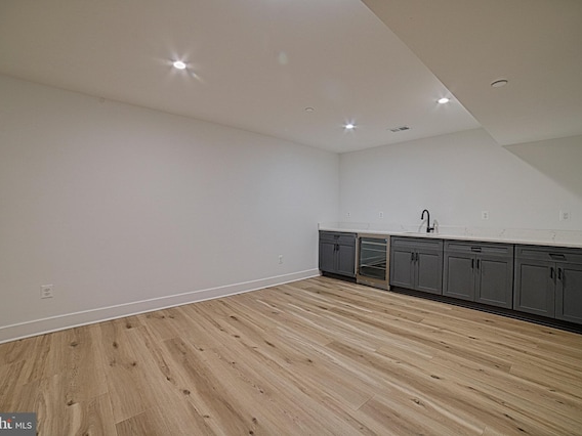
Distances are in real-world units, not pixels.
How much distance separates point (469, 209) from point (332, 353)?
3153 mm

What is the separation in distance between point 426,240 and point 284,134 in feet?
8.91

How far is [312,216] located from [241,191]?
64.0 inches

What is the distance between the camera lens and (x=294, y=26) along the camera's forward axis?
181 cm

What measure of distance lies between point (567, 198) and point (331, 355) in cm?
349

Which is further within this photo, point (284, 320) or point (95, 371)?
point (284, 320)

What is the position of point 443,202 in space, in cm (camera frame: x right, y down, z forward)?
(242, -25, 438)

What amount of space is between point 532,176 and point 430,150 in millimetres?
1375

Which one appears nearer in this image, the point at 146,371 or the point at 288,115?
the point at 146,371

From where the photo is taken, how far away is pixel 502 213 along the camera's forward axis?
3.82 meters

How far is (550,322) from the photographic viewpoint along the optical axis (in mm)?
3057

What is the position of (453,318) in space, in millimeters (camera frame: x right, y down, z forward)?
(1900, 1177, 3223)

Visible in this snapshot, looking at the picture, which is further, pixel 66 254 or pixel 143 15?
pixel 66 254

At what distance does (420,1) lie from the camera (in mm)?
1168

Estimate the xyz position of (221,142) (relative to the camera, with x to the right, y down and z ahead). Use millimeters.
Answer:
(-1003, -1097, 4039)

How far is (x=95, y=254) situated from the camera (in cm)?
309

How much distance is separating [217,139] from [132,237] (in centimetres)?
174

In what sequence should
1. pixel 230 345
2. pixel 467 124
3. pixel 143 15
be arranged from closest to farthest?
pixel 143 15
pixel 230 345
pixel 467 124

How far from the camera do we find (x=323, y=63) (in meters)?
2.28

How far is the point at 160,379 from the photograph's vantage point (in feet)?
6.70

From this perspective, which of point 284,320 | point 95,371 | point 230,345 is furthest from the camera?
point 284,320

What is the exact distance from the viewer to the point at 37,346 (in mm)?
2537

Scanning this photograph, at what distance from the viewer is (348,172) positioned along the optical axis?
5677 mm
